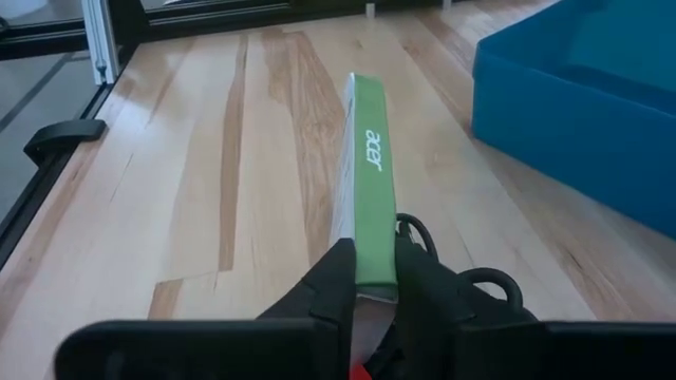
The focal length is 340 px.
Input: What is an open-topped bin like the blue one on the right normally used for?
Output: It is normally used for holding and storing items.
Input: how far away is the spot at pixel x=519, y=270 from the camera in this shot
A rough figure will do. Tell me briefly.
Output: Roughly 184 mm from the viewpoint.
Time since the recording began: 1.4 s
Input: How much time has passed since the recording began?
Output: 1.4 seconds have passed since the recording began.
Input: In terms of distance to the camera, which is greater: the spot at pixel x=224, y=252 or the point @ x=362, y=181? Tell me briefly.
Output: The farther one is the spot at pixel x=224, y=252.
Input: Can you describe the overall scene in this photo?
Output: A black gripper is around a slim green and white box with "acer" printed on it, above a light wooden surface. A blue bin sits at the right, and a dark frame runs along the left and far edges of the surface. A black cable is visible just behind the gripper.
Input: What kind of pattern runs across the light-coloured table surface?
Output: Wood grain in planks
